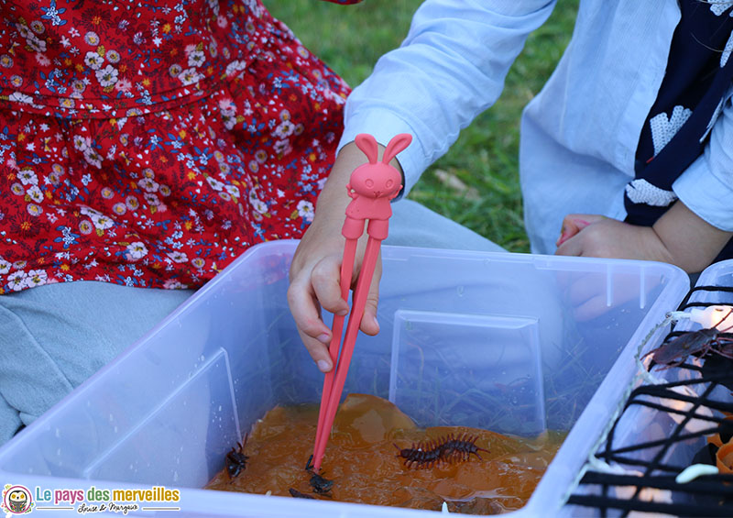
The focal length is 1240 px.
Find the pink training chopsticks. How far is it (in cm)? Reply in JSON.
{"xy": [374, 210], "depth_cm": 68.6}
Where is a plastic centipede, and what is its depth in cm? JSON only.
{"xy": [440, 451], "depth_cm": 77.8}
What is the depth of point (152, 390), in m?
0.747
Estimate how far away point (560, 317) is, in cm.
84.3
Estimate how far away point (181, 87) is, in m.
0.920
